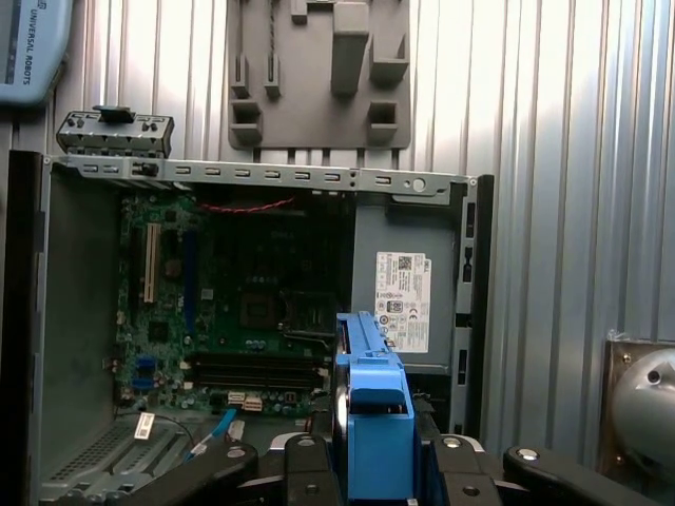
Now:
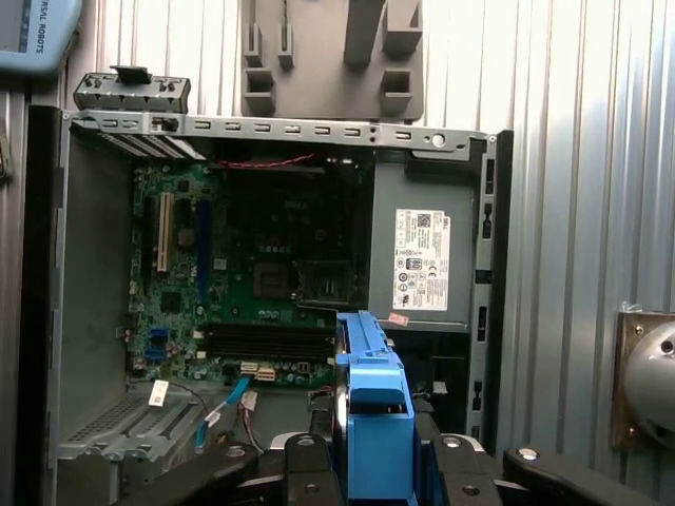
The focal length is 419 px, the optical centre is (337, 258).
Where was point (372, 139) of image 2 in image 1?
[352, 184]
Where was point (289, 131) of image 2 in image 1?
[269, 176]
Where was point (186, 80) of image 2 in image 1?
[169, 119]
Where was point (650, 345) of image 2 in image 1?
[637, 374]
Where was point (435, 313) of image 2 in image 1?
[415, 355]
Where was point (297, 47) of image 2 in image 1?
[284, 77]
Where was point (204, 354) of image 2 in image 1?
[191, 385]
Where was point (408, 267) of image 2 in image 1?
[389, 309]
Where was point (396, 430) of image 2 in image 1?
moved
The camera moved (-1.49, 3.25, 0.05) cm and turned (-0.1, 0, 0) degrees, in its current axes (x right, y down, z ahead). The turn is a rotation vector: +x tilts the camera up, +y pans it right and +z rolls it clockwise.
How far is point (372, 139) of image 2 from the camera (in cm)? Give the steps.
Same point in image 1: (352, 184)
Lens distortion: small
With the camera's turn undone = (352, 184) rotated by (0.1, 0, 0) degrees = (352, 183)
Shift in y = 183 - 139 = 44 px
Pixels from centre = 183 - 258 = -75 px
Depth = (focal length * move down - pixels from centre * move ahead) / shift = (419 * 3.25 - (-75) * 0.05) / 44 = (1361.75 - (-3.75)) / 44 = 1365.5 / 44 = 31.0 cm
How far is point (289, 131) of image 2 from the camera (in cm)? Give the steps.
Same point in image 1: (269, 176)
Lens distortion: small
With the camera's turn undone = (269, 176) rotated by (0.1, 0, 0) degrees = (269, 175)
Shift in y = 175 - 131 = 44 px
Pixels from centre = 175 - 258 = -83 px
Depth = (focal length * move down - pixels from centre * move ahead) / shift = (419 * 3.25 - (-83) * 0.05) / 44 = (1361.75 - (-4.15)) / 44 = 1365.9 / 44 = 31.0 cm
